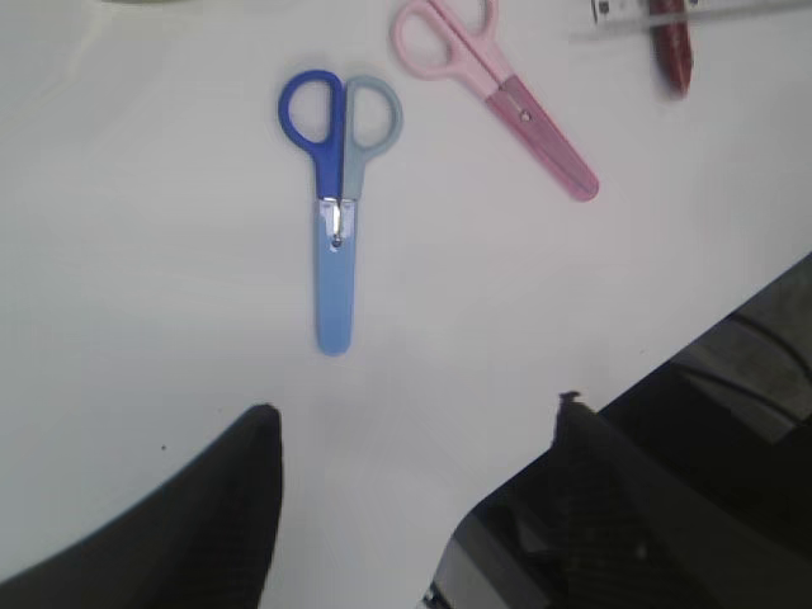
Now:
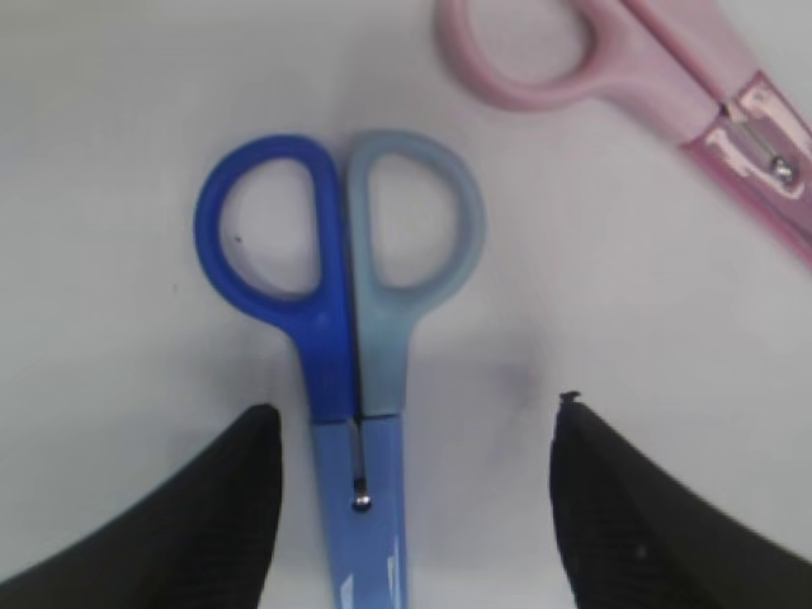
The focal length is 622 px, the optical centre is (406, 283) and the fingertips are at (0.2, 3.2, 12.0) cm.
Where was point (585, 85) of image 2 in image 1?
[446, 71]
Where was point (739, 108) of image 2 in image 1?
[506, 87]
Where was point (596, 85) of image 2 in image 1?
[450, 71]
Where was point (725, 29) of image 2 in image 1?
[500, 55]
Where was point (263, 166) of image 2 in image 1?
[310, 83]
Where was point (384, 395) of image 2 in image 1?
[351, 190]
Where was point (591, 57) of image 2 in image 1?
[449, 61]
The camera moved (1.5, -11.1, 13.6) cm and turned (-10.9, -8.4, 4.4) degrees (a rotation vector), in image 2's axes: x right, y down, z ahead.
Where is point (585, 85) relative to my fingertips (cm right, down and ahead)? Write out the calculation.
Match in image 1: (446, 71)
Lens distortion: small
Corrected for the turn = (446, 71) rotated by (10.9, 8.4, -4.4) degrees = (524, -85)
Parallax in y = -85 - 85 = -170 px
Pixels from centre = -85 - 283 = -368 px
Depth = (focal length * move down - pixels from centre * move ahead) / parallax = (622 * (-11.1) - (-368) * 13.6) / (-170) = (-6904.2 - (-5004.8)) / (-170) = -1899.4 / (-170) = 11.2 cm
Right of the camera = (x - centre x) * depth / focal length = (585 - 406) * 11.2 / 622 = 3.2 cm
Down from the camera = (y - centre y) * depth / focal length = (85 - 283) * 11.2 / 622 = -3.6 cm
Offset = (right, down, depth) - fingertips = (3.2, -3.6, 11.2) - (0.2, 3.2, 12.0) = (3.0, -6.8, -0.8) cm
Between the fingers? no
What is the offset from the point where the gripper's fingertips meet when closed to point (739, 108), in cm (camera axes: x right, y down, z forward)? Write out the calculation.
Match in image 1: (506, 87)
Lens distortion: small
Corrected for the turn = (506, 87) rotated by (10.9, 8.4, -4.4) degrees = (593, -75)
Parallax in y = -75 - 108 = -183 px
Pixels from centre = -75 - 283 = -358 px
Depth = (focal length * move down - pixels from centre * move ahead) / parallax = (622 * (-11.1) - (-358) * 13.6) / (-183) = (-6904.2 - (-4868.8)) / (-183) = -2035.4 / (-183) = 11.1 cm
Right of the camera = (x - centre x) * depth / focal length = (739 - 406) * 11.1 / 622 = 5.9 cm
Down from the camera = (y - centre y) * depth / focal length = (108 - 283) * 11.1 / 622 = -3.1 cm
Offset = (right, down, depth) - fingertips = (5.9, -3.1, 11.1) - (0.2, 3.2, 12.0) = (5.7, -6.3, -0.9) cm
Between the fingers? no
